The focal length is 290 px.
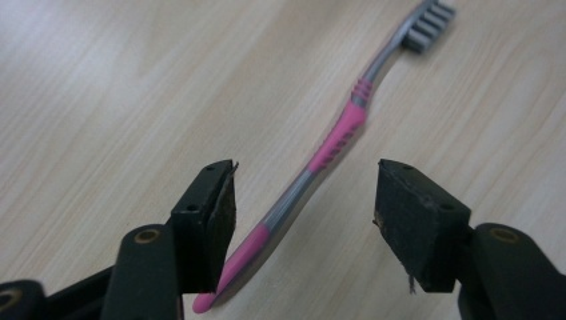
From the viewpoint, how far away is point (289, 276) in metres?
0.129

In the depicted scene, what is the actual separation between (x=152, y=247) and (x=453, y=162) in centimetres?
12.3

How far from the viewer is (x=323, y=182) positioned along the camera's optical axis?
13.7cm

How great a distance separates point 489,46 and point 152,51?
185 mm

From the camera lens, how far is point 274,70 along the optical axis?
0.158 m

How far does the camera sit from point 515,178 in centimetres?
12.1

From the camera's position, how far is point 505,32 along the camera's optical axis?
0.137 metres

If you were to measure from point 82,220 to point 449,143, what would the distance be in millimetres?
192

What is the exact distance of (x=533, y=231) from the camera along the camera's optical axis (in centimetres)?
11.5

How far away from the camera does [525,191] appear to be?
119 millimetres

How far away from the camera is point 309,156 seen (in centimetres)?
14.1

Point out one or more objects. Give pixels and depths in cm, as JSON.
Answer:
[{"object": "toothbrush", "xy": [334, 142], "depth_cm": 13.5}]

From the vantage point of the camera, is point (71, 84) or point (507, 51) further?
point (71, 84)

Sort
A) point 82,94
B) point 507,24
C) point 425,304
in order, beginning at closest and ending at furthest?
point 425,304, point 507,24, point 82,94

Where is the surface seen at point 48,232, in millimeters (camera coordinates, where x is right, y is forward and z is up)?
(-131, 160, -40)

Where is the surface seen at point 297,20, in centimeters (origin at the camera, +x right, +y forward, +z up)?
(0.8, 16.3, 7.9)

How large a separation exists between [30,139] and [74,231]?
0.073m

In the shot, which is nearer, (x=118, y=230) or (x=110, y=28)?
(x=118, y=230)
